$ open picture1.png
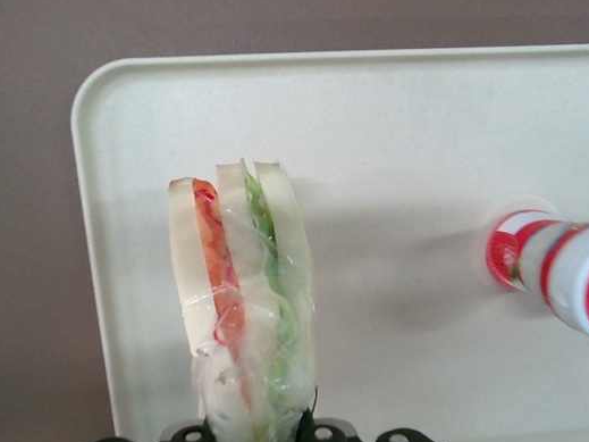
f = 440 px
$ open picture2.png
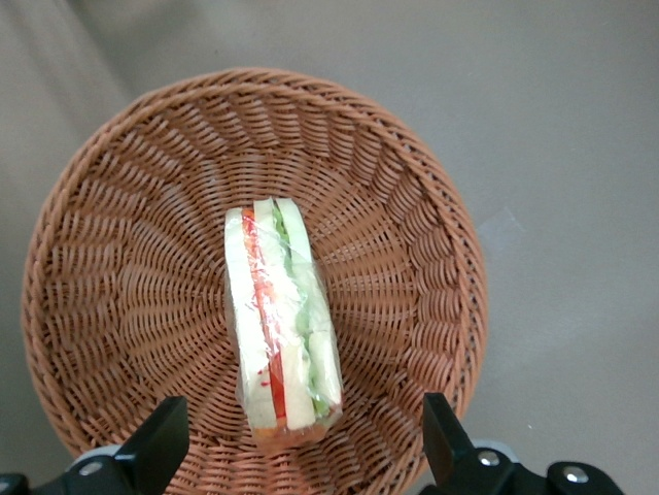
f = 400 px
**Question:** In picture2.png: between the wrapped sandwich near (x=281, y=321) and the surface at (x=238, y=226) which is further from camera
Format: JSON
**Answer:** {"value": "surface at (x=238, y=226)"}

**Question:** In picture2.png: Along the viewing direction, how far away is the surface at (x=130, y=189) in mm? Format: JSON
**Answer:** {"value_mm": 283}

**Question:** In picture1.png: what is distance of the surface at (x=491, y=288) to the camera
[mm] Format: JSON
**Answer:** {"value_mm": 272}

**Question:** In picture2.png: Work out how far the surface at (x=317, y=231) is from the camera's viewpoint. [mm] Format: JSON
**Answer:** {"value_mm": 285}

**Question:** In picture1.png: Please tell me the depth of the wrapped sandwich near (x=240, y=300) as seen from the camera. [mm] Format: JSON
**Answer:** {"value_mm": 130}

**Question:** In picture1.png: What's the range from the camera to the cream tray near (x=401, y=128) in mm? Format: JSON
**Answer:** {"value_mm": 252}

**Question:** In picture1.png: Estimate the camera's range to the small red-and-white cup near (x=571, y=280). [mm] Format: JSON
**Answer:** {"value_mm": 192}

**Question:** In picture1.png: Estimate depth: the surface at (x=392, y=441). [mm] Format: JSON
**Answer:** {"value_mm": 107}

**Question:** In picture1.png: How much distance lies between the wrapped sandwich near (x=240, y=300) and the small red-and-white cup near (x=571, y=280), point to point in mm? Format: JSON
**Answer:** {"value_mm": 151}

